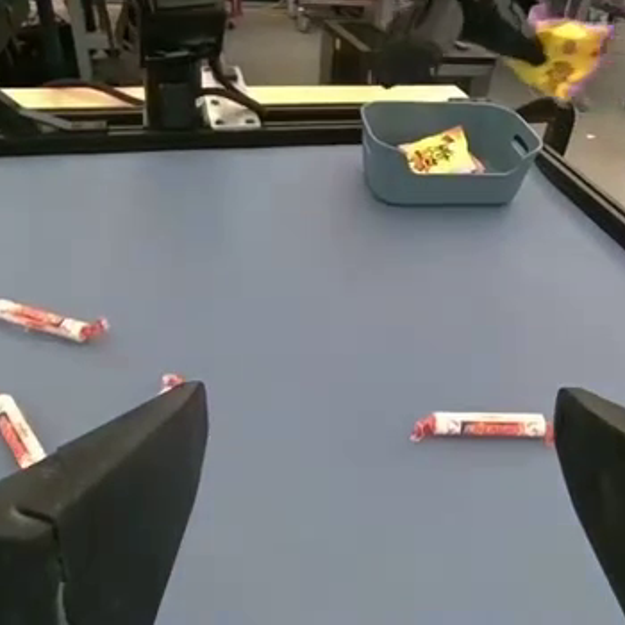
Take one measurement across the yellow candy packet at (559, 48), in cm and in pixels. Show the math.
True size ≈ 4.7 cm
Edge pixels: (536, 28), (590, 75)
Apparent size = √((590 − 536)² + (75 − 28)²) = 72 px
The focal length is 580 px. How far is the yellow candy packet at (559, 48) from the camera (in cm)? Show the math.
Distance = focal length × true size / apparent size = 580 × 4.7 / 72 = 37.9 cm
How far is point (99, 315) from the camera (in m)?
0.373
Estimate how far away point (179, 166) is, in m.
0.541
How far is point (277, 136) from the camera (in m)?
0.590
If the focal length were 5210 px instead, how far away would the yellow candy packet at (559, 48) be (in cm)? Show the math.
Distance = focal length × true size / apparent size = 5210 × 4.7 / 72 = 340.1 cm
